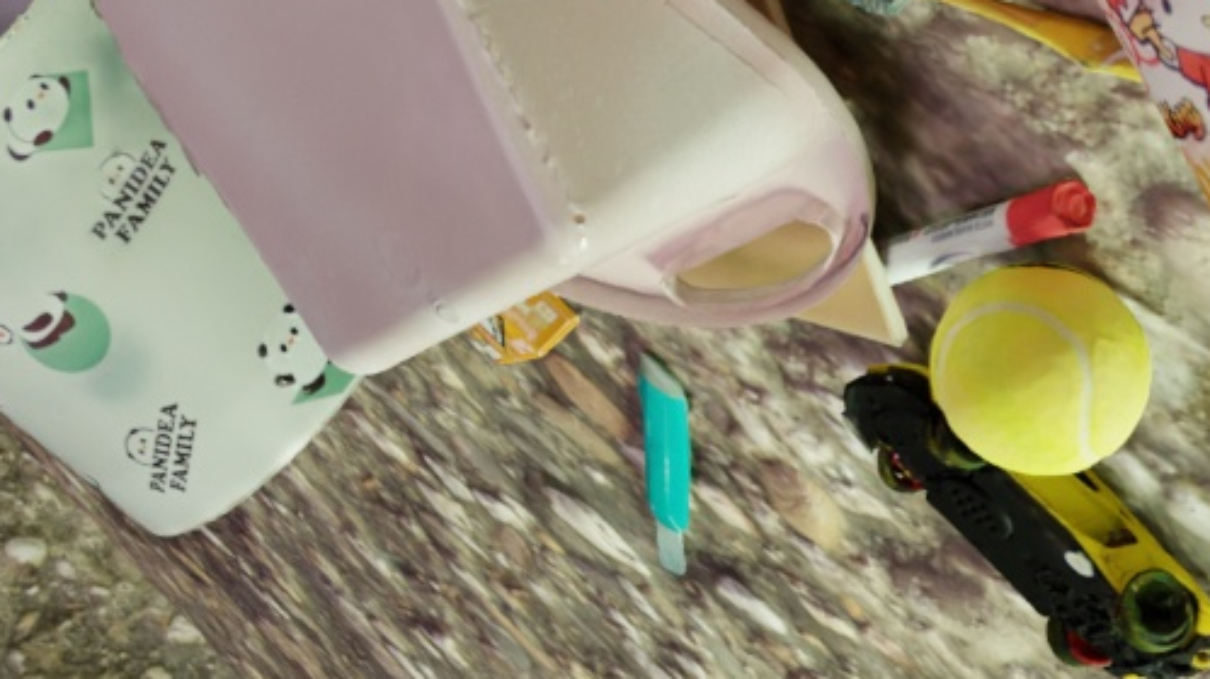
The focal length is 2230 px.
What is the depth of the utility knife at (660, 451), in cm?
106.8
